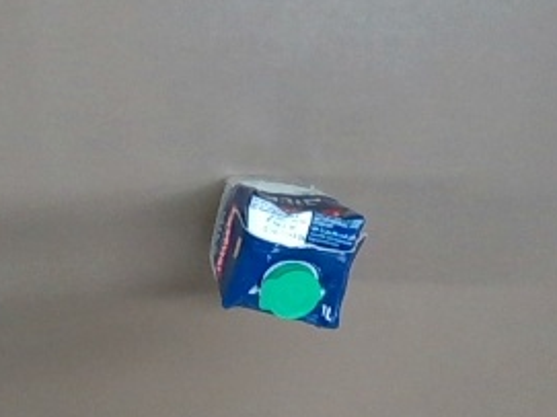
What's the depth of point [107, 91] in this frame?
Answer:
about 618 millimetres
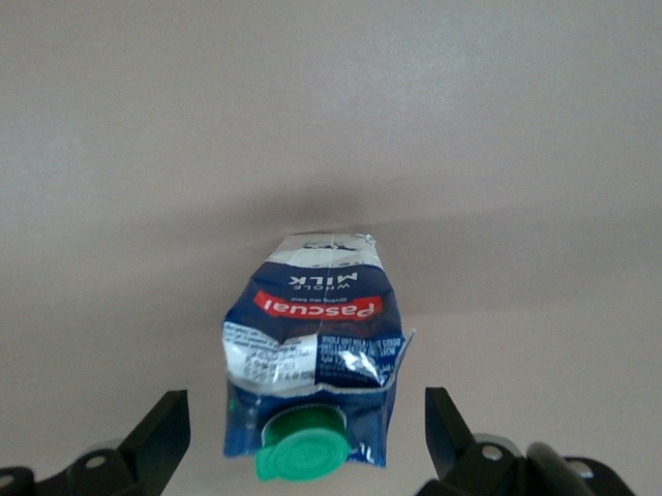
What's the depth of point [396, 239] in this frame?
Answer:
about 334 millimetres
